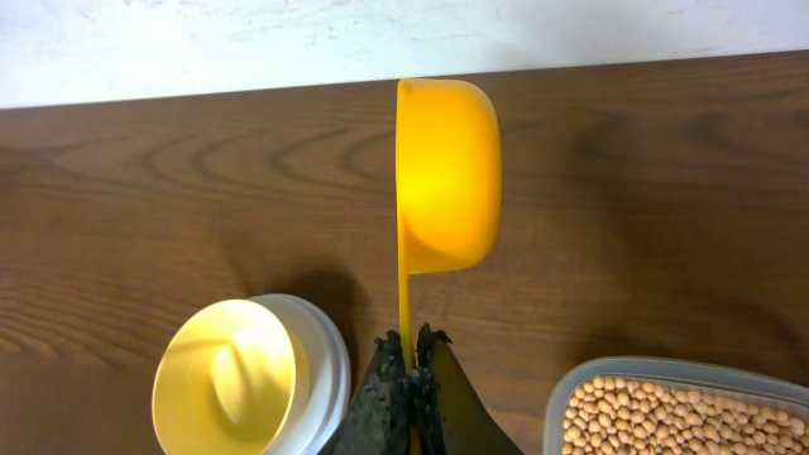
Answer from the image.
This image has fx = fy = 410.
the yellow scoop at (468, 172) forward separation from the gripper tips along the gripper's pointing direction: 3.0 cm
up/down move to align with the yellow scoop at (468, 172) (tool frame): 4.0 cm up
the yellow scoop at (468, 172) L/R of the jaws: Right
